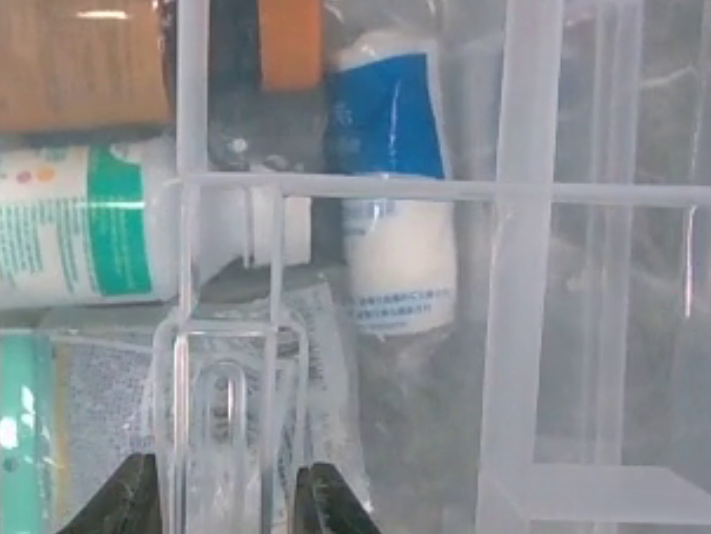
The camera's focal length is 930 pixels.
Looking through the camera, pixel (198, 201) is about 23.1 cm away.
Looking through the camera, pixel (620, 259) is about 30.6 cm away.
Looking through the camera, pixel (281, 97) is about 25.8 cm away.
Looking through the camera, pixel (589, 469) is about 30.7 cm away.
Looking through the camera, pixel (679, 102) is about 30.1 cm away.
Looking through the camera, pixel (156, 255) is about 24.0 cm away.
